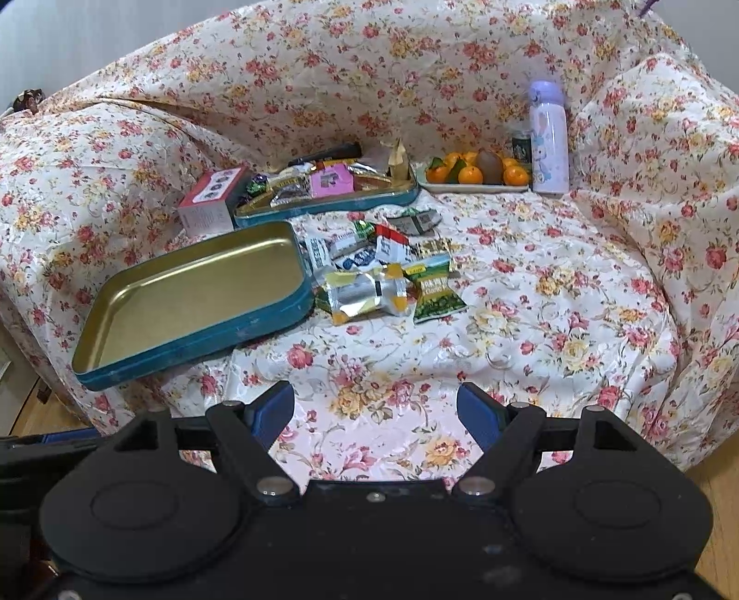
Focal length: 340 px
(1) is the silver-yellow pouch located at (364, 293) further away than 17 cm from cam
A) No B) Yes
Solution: B
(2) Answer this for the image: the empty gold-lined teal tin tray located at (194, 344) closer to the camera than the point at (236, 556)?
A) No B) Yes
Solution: A
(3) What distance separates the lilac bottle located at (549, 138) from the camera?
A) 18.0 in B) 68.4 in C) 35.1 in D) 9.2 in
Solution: A
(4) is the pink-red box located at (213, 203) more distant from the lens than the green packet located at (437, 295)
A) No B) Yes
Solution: B
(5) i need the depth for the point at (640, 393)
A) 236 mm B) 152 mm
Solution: A
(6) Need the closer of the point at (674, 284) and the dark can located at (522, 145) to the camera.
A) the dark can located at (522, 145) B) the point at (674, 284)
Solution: B
